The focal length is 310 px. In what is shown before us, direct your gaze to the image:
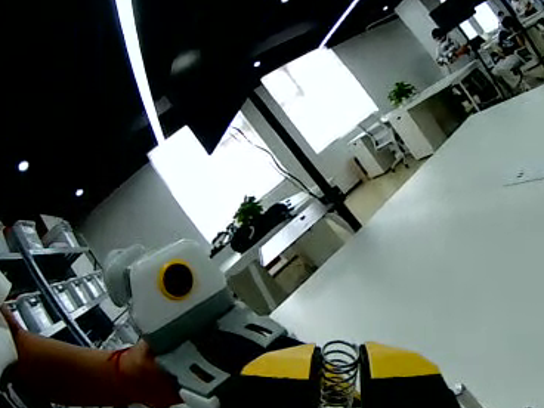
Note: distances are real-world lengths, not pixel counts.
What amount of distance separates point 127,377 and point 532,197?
0.579 meters

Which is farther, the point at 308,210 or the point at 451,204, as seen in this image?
the point at 308,210

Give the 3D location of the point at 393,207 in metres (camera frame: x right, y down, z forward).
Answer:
(0.338, 0.011, 0.825)

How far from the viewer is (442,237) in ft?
1.642

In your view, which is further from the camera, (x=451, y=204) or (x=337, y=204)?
(x=337, y=204)

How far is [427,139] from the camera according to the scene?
3569 millimetres

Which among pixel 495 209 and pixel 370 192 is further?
pixel 370 192

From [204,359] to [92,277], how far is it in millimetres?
3186

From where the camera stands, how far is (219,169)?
4.777 m

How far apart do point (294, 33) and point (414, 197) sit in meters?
4.705

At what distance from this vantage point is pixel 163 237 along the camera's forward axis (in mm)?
4545

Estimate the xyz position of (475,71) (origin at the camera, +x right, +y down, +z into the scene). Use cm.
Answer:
(259.5, -179.5, 322.0)

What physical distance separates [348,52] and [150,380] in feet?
20.386

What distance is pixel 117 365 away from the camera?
236mm

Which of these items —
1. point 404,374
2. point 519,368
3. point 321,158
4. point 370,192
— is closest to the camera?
point 404,374

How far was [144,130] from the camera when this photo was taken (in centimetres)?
443.7

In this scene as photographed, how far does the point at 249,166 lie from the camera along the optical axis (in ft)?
15.864

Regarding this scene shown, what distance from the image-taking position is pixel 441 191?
67.3 centimetres

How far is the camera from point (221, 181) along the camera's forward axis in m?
4.768

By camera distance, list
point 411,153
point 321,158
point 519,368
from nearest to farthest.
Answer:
point 519,368, point 411,153, point 321,158

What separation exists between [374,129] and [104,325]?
173.95 inches

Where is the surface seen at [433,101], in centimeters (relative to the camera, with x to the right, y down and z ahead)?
(212.3, -141.0, 363.5)

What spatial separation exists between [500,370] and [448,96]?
4.446 meters
